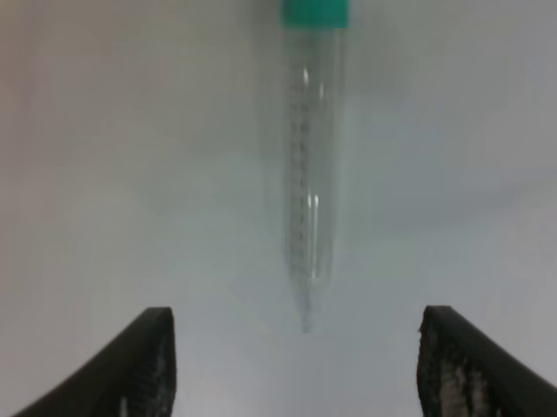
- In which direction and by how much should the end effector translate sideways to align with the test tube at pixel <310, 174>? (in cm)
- right by 1.1 centimetres
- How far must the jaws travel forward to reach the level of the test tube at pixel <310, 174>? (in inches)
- approximately 3.5 inches
